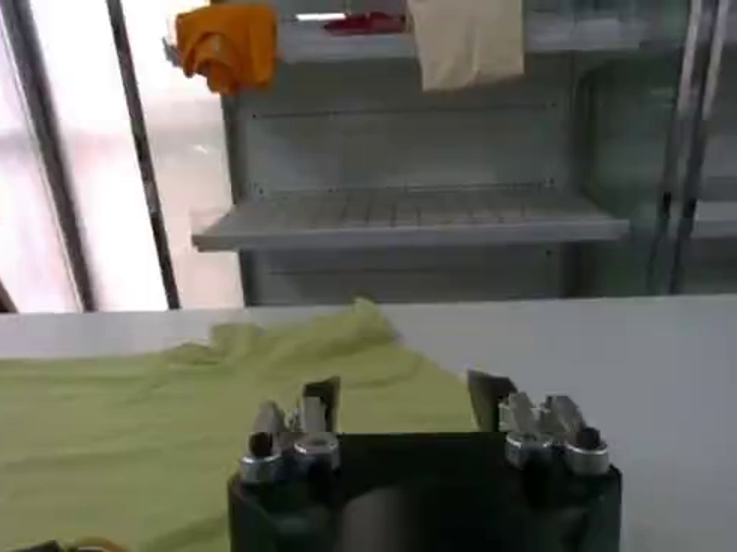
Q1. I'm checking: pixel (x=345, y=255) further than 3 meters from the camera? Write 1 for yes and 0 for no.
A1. 0

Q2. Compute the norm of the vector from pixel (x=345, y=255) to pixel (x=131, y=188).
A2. 0.81 meters

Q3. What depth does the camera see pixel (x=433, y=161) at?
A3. 1.34 meters

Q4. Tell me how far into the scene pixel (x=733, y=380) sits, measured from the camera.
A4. 0.34 meters

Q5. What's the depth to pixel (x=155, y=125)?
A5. 1.60 meters

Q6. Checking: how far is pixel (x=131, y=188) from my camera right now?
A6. 1.69 meters

